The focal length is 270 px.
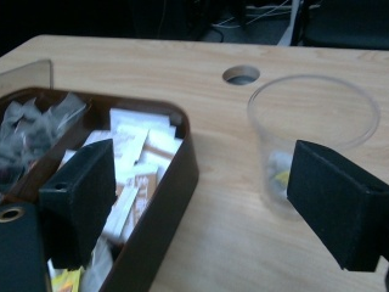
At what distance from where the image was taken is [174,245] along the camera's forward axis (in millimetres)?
211

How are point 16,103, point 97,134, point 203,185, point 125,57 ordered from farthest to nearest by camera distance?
point 125,57 → point 16,103 → point 97,134 → point 203,185

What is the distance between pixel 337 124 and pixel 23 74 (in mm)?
525

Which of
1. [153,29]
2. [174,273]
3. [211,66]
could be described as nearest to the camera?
[174,273]

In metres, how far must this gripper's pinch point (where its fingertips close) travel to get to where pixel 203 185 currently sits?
0.138

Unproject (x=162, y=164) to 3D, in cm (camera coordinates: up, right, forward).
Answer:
(-1.7, -2.9, 23.3)

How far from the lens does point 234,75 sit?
386 millimetres

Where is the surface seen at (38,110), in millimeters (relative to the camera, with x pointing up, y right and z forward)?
(42, -184, 298)

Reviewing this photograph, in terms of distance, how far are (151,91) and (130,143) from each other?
0.472 feet

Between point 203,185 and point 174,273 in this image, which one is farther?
point 203,185

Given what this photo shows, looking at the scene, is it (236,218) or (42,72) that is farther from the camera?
(42,72)

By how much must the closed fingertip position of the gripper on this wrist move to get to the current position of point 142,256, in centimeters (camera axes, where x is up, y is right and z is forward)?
(-6.5, -3.5, 5.7)

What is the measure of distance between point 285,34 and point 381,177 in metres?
1.639

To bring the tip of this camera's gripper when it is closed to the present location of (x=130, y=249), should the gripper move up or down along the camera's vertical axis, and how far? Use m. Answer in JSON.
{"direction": "down", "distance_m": 0.055}

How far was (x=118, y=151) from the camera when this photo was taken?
0.245 metres

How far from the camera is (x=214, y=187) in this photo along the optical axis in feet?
0.801

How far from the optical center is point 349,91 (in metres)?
0.172

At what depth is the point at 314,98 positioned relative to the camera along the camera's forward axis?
0.186 m

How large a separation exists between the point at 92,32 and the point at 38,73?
1.107m

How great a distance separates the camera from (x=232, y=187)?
0.241 meters

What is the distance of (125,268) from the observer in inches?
5.94

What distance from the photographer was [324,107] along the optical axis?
0.608ft

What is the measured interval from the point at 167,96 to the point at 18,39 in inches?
43.83

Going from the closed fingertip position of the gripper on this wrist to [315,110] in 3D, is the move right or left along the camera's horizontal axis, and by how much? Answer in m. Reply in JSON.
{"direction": "right", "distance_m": 0.082}

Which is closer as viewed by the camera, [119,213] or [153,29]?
[119,213]

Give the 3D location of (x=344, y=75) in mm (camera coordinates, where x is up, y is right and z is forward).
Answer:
(84, 180, 329)

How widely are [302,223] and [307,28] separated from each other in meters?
0.751
